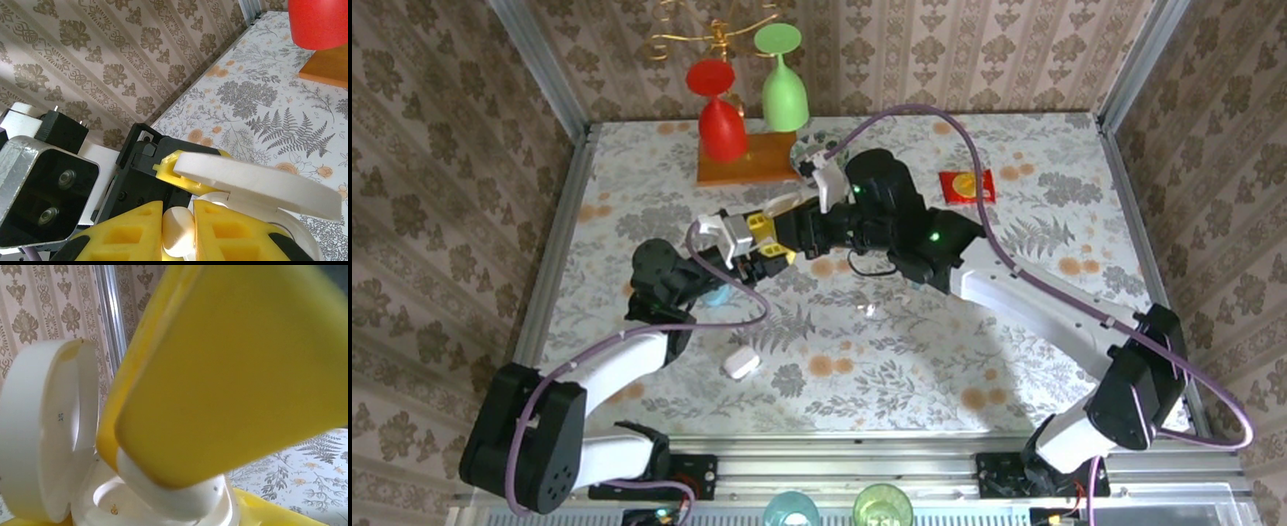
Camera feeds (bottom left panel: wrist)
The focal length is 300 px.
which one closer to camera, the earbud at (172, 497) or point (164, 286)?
The earbud at (172, 497).
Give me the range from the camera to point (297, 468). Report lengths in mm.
That's 551 mm.
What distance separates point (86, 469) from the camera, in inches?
It's 3.0 in away.
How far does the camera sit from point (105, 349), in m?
I'd estimate 0.871 m.
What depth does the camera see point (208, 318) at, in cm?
Point (208, 318) sits about 4.2 cm away.
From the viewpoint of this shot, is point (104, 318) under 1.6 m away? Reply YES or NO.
YES
